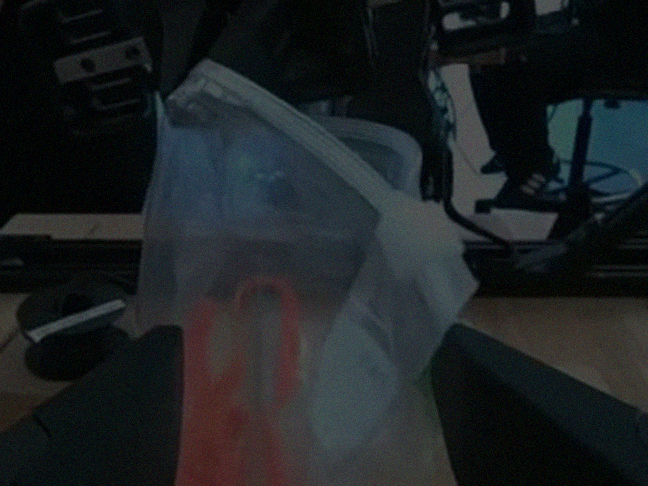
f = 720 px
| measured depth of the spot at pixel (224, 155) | 14.9 cm |
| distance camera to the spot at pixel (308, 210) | 13.5 cm |
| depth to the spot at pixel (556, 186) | 285.5 cm |
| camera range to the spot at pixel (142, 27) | 24.0 cm |
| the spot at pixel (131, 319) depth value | 47.6 cm |
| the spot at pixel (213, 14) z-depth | 23.1 cm |
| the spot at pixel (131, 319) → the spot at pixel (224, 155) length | 35.2 cm |
